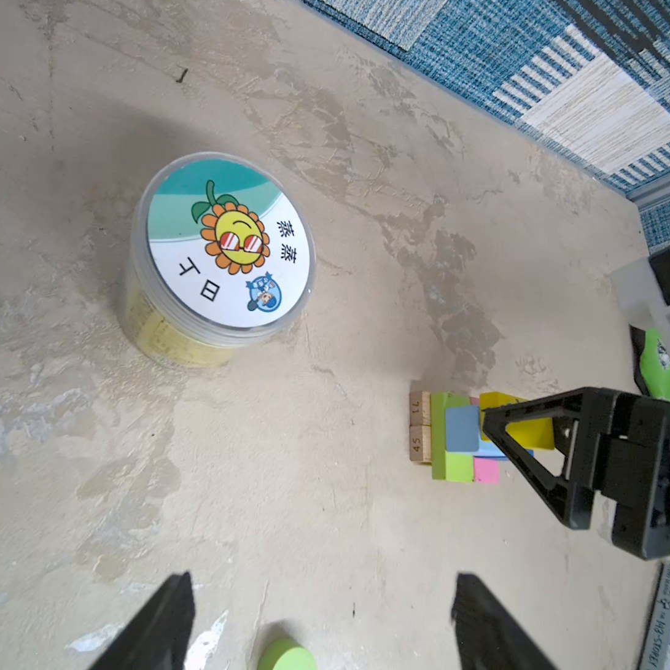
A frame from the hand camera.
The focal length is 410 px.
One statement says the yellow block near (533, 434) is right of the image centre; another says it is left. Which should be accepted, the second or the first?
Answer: the first
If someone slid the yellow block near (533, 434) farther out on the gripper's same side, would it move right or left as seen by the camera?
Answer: right
